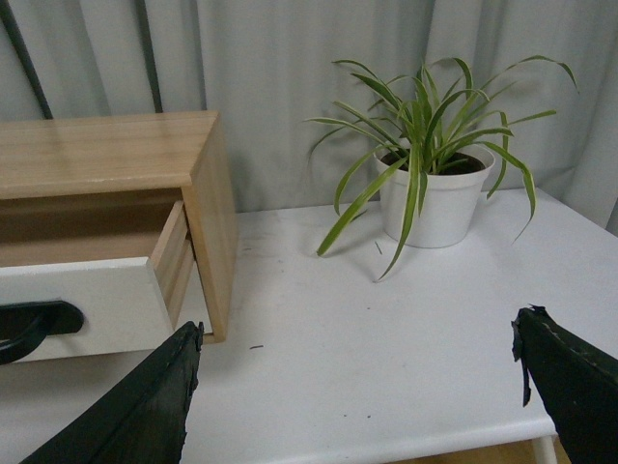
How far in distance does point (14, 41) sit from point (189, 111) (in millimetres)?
252

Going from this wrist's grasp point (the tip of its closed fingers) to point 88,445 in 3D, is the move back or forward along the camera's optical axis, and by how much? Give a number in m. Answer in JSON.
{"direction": "back", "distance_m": 0.039}

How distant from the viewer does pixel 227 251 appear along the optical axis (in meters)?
0.511

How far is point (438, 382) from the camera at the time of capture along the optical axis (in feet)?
1.299

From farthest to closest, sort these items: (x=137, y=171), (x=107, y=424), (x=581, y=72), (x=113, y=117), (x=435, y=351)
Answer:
(x=581, y=72), (x=113, y=117), (x=435, y=351), (x=137, y=171), (x=107, y=424)

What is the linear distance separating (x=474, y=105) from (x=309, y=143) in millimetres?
279

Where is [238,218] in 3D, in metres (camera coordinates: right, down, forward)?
(-0.131, -0.032, 0.707)

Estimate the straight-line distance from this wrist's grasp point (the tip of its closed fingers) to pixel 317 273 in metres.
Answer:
0.464

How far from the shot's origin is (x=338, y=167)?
27.02 inches

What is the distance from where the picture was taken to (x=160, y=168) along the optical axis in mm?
352

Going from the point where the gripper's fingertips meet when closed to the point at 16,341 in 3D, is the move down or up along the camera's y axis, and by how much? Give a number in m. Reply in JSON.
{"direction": "down", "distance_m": 0.042}

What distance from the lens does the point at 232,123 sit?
0.618 meters

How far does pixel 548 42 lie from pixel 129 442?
0.755m

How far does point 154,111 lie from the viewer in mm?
584

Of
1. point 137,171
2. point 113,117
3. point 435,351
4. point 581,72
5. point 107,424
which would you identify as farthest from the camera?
point 581,72

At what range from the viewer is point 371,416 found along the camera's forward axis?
1.203 feet

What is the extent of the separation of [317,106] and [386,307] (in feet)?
1.110

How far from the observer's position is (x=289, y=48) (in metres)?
0.571

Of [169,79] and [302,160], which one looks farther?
[302,160]

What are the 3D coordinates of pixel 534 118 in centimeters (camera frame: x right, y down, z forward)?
(37.0, -19.4, 62.7)

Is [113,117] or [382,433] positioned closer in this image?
[382,433]

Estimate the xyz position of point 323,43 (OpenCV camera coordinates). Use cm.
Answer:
(2.0, -28.9, 57.4)

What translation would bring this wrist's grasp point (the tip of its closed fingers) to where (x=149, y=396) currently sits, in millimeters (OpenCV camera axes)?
(-39, 9, -26)

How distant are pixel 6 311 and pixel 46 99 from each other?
438 mm

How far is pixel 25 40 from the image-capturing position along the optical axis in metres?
0.511

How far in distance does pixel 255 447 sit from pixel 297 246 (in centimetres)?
33.2

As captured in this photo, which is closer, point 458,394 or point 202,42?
point 458,394
